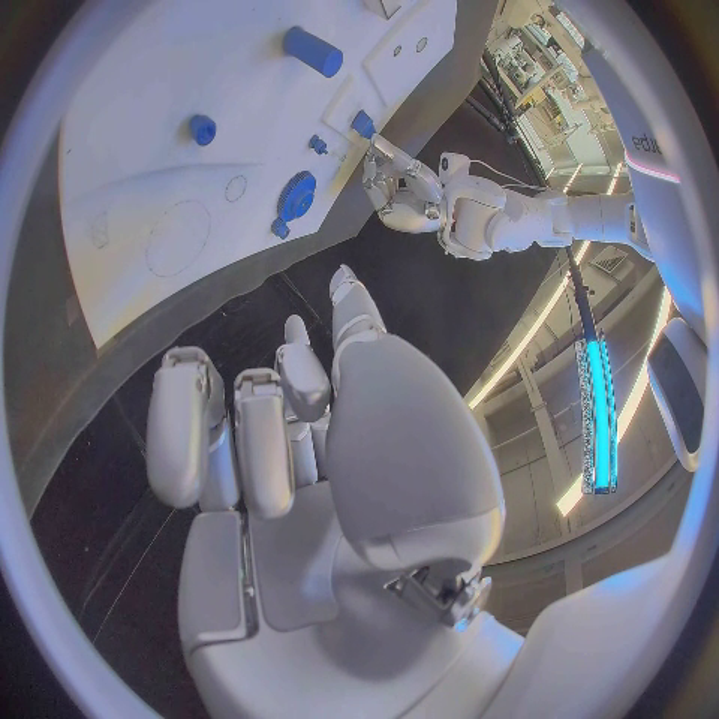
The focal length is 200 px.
### Which sits further from the lens, the spot at column 441, row 331 or the spot at column 339, row 220?
spot at column 441, row 331

### Looking at this photo, what's the depth of the spot at column 295, row 237? Measure in cm.
34.0

### Along the viewing direction, how far away is the spot at column 349, row 173? Measure in cm.
30.9

### I want to know how far the spot at column 300, row 168 is from the camera. Measure in cm.
20.1

### Work out how far the spot at column 339, row 220 is from the spot at column 300, row 168. Measure in cm.
28.2

### Guess how far the spot at column 522, row 442 is from the lens. Measure in cm.
188.2

### Give me the range from the camera to the spot at column 183, row 294. Measure in cm.
17.6

### The spot at column 295, row 237 from the spot at column 349, row 173, distance? Measure in cm.
13.8

